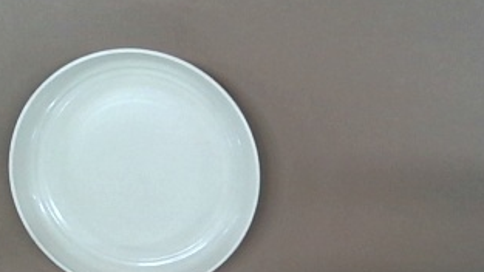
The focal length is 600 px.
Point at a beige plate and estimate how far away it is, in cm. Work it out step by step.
Location: (135, 170)
Opposite edges: (44, 81), (225, 262)
Apparent size = sqrt((225 - 44)^2 + (262 - 81)^2) = 256 px
Actual size: about 20.0 cm
Distance from the camera = focal length * actual size / apparent size = 600 * 20.0 / 256 = 46.9 cm
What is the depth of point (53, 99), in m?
0.46
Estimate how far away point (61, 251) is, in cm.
49.9
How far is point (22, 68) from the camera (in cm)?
47.4
